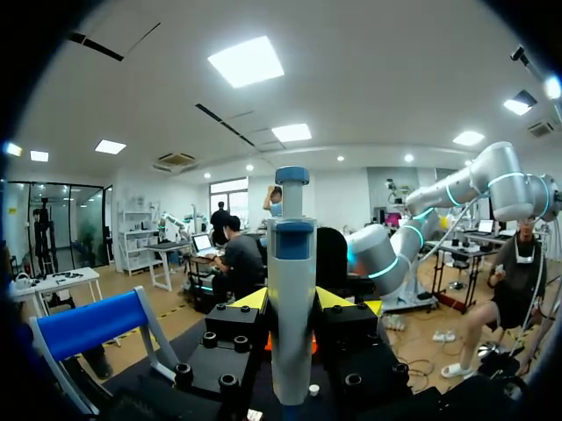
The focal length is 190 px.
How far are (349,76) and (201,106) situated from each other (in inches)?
72.41

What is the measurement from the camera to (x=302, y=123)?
2.734 metres

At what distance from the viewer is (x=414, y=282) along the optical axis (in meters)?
1.903

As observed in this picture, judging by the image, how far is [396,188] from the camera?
203.5 cm

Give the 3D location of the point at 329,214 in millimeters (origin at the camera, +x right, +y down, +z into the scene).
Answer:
(1125, -145, 5244)

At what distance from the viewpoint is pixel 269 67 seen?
4.409 ft

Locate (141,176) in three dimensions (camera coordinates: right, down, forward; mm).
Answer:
(-3883, -1124, 3639)

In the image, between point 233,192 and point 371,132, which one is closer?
point 371,132

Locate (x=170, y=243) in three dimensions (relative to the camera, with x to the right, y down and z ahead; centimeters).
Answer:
(-227.1, 45.4, 300.6)

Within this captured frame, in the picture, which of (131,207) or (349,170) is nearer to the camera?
(131,207)

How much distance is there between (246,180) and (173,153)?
275.6cm

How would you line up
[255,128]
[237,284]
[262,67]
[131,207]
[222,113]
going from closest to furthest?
[262,67] → [237,284] → [222,113] → [255,128] → [131,207]

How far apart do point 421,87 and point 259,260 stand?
2853mm

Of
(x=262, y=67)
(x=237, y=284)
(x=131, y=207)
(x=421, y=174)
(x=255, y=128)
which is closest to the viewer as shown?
(x=262, y=67)

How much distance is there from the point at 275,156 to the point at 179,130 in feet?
7.341

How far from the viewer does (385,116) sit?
2.328 meters

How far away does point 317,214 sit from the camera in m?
5.296

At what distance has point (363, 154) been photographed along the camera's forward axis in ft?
13.146

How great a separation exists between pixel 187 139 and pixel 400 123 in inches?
146.15

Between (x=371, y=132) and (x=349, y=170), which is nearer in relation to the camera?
(x=371, y=132)

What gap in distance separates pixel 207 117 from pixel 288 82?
1.267 m

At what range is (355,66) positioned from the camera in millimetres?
1351

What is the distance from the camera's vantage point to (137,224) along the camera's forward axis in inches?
138.47
